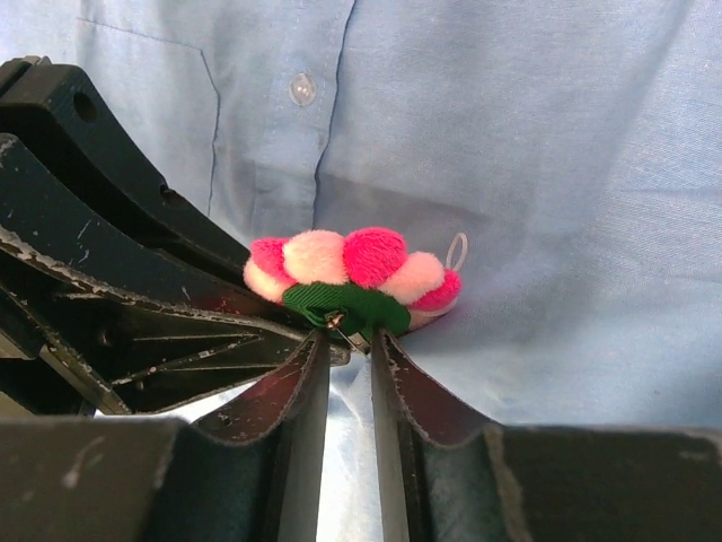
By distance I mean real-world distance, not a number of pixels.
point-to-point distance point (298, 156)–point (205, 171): 2 inches.
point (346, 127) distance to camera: 7 inches.
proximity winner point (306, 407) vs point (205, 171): Point (306, 407).
